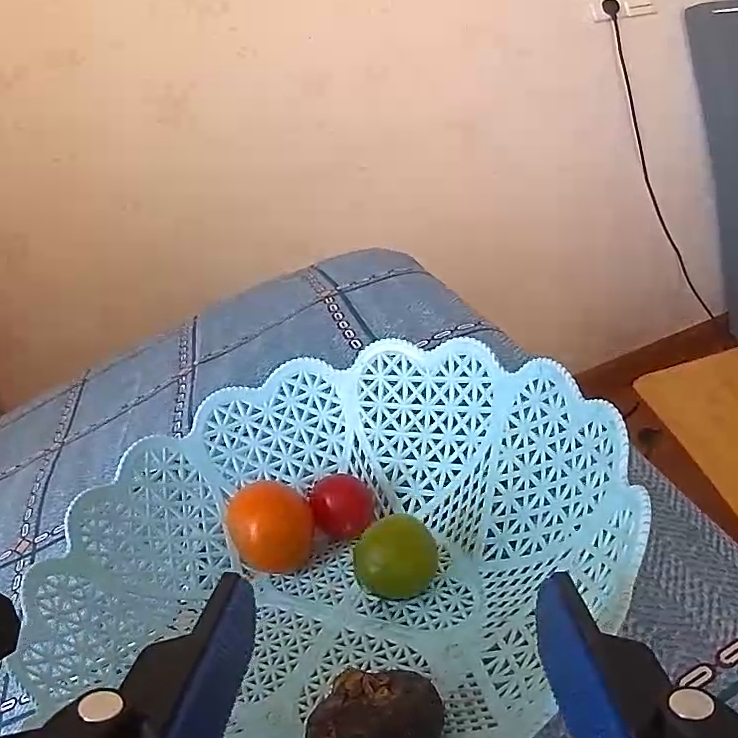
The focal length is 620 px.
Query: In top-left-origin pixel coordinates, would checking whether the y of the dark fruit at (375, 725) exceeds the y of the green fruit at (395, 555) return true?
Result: Yes.
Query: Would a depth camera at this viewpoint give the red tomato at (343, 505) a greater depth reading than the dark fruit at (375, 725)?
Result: Yes.
